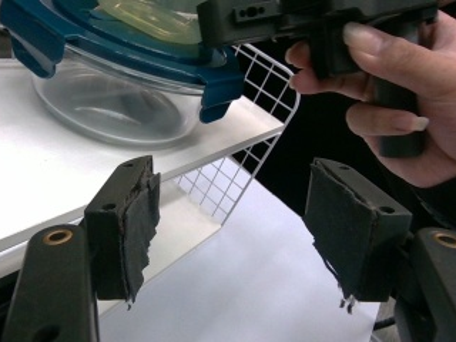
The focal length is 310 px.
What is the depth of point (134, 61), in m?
0.16
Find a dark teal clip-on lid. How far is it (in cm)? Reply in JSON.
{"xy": [47, 24], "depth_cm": 14.7}
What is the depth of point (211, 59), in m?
0.20
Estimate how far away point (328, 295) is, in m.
0.46
